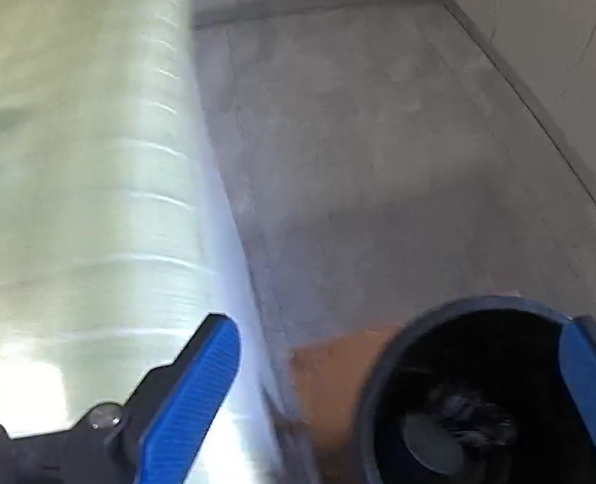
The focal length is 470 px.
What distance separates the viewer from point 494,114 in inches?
56.08

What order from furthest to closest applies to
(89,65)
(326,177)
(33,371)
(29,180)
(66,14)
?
1. (326,177)
2. (66,14)
3. (89,65)
4. (29,180)
5. (33,371)

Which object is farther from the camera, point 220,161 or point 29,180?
point 220,161

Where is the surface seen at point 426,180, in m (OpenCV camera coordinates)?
(0.369, -0.176, 1.292)

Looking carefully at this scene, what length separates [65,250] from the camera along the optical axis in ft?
0.684

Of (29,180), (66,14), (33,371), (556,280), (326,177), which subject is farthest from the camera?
(326,177)

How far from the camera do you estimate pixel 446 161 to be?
1.326 metres

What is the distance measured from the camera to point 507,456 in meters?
0.477

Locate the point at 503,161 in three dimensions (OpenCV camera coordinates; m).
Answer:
(0.631, -0.247, 1.313)

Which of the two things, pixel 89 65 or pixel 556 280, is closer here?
pixel 89 65

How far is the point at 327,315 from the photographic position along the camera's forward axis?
110.5 centimetres

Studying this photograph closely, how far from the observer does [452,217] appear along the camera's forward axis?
1.222 m

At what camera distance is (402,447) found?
1.568 ft

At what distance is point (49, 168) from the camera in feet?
0.779

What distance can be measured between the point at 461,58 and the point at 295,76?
64.5cm

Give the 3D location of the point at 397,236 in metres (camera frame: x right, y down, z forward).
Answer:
(0.262, -0.014, 1.204)

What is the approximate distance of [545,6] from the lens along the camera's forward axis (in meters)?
1.112

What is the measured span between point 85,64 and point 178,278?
0.185m

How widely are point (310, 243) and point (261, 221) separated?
14.9 centimetres

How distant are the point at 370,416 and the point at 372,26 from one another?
171.5 centimetres

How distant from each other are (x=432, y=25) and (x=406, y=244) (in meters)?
1.074

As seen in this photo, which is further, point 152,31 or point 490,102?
point 490,102

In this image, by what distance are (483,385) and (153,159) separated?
0.423 metres
